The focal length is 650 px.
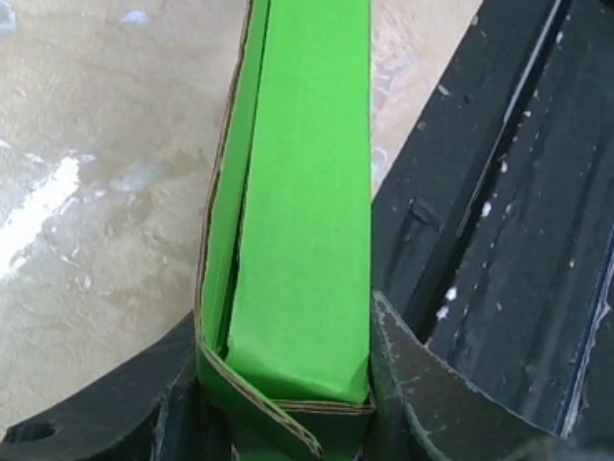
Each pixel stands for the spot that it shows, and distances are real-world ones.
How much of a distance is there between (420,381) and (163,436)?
0.036m

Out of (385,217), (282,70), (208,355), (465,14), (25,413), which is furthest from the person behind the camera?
(465,14)

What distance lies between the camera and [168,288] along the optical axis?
0.205m

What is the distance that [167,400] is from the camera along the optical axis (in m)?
0.085

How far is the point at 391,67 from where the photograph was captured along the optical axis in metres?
0.266

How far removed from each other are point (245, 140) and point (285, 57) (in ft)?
0.075

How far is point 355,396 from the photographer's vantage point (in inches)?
3.94

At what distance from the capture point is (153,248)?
20.6cm

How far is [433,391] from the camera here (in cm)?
8.7

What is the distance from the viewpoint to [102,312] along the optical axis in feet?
0.640

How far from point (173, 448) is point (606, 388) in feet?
0.717

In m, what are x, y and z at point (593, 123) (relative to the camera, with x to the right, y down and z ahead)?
(0.135, -0.050, 0.297)

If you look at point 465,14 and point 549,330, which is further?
point 465,14

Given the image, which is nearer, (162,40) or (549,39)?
(162,40)

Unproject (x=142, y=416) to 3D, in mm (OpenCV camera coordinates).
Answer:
(-19, 22, 79)

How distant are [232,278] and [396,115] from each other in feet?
0.556

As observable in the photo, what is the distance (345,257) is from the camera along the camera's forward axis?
0.365ft

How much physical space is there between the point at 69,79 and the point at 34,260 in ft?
0.202

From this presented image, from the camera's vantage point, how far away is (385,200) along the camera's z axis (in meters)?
0.247

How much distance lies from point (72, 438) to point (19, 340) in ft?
0.414

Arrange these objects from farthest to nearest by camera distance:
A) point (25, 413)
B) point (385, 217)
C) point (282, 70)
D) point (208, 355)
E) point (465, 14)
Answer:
point (465, 14) → point (385, 217) → point (25, 413) → point (282, 70) → point (208, 355)

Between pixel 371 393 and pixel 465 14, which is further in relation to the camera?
pixel 465 14

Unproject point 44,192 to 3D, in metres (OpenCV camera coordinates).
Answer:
(-0.079, -0.012, 0.199)
